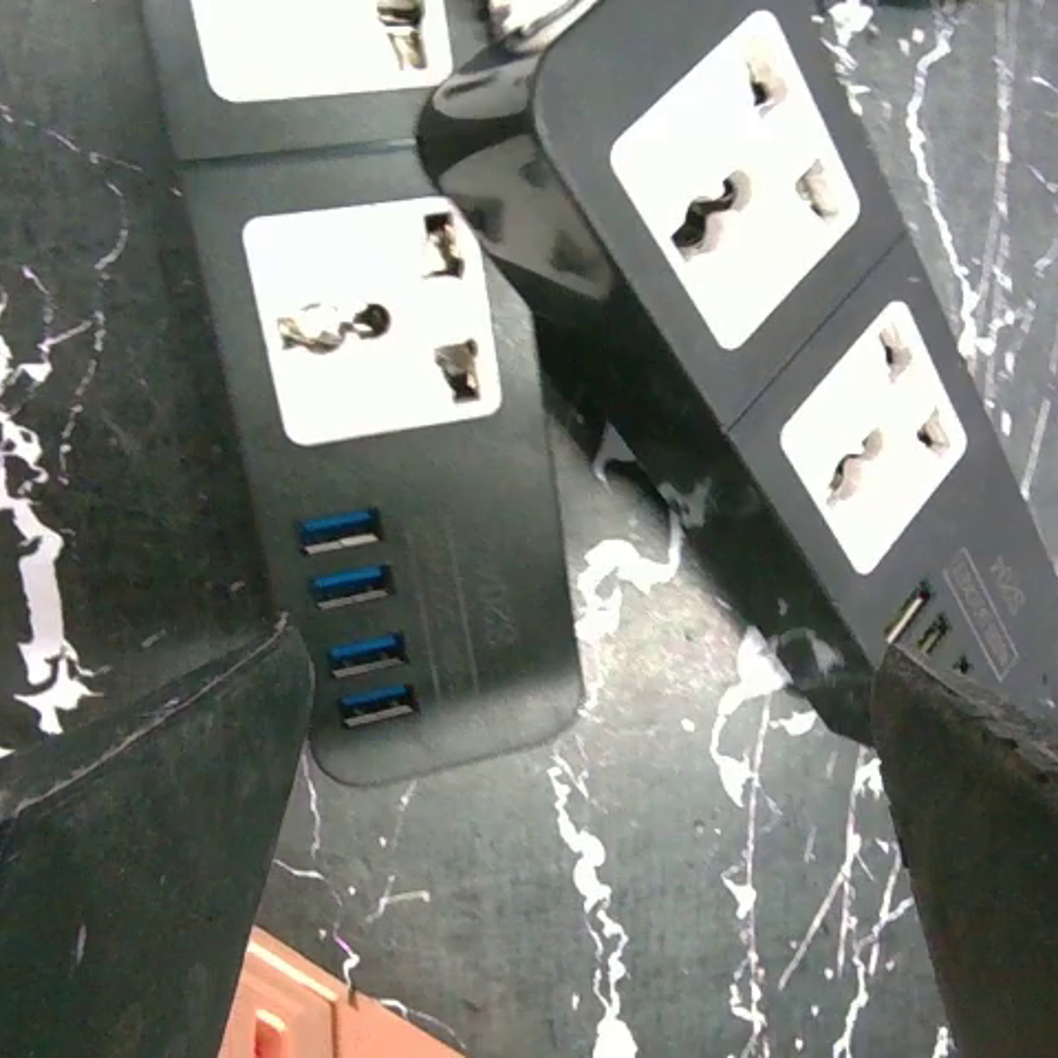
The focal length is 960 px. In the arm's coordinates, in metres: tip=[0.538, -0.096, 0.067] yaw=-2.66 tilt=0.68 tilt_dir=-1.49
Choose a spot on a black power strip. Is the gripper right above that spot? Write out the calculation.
Black power strip: at (371, 318)
Where the gripper would land: (551, 612)
Error right in the image ~ -0.028 m
Error up in the image ~ 0.051 m
Image right, in the arm's axes = (cos(yaw), sin(yaw)) = (cos(-2.66), sin(-2.66)) = (-0.886, -0.463)
Image up, in the arm's axes = (-sin(yaw), cos(yaw)) = (0.463, -0.886)
Move = error right * image right + error up * image up = -0.028 * (-0.886, -0.463) + 0.051 * (0.463, -0.886) = (0.048, -0.032) m
Goal = tip + move = (0.538, -0.096) + (0.048, -0.032) = (0.586, -0.128) m
Distance to move = sqrt(0.048**2 + (-0.032)**2) = 0.058 m
Lined up (within 0.02 m)? 0.058 >= 0.02, so no
